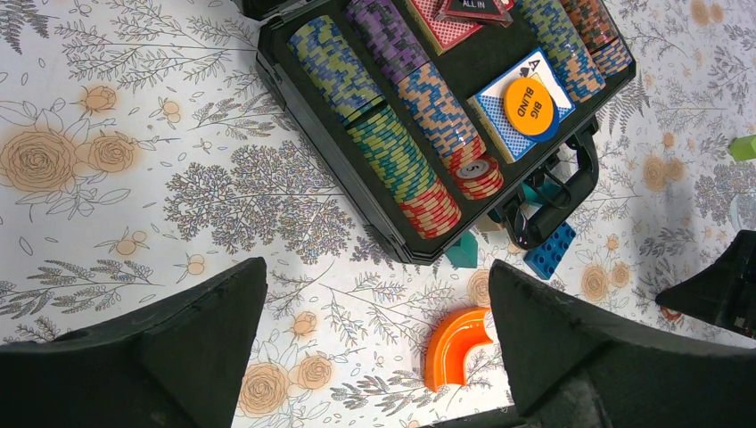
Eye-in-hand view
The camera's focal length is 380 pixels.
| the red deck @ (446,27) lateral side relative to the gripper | right |
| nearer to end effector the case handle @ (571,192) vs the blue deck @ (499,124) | the blue deck |
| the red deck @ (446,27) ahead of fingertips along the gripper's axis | 0.231 m |
